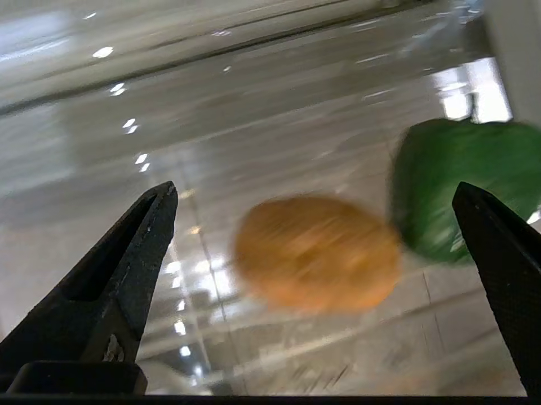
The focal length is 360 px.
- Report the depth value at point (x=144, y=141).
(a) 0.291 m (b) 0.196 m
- a
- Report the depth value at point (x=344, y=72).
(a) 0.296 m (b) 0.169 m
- a
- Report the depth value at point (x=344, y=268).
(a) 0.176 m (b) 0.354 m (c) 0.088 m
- a
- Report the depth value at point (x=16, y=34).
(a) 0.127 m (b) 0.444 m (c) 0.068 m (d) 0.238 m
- d
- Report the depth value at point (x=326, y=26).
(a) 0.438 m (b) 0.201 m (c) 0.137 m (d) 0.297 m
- d
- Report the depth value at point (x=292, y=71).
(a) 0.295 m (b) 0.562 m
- a
